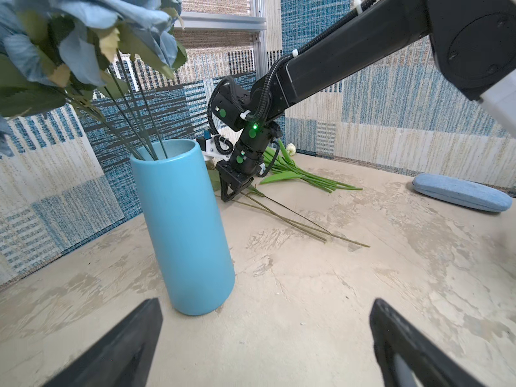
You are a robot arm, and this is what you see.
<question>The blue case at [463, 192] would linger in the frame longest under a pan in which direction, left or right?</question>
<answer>right</answer>
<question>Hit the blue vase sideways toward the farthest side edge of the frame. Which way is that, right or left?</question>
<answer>right</answer>
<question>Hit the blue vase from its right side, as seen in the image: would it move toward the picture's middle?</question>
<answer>no</answer>
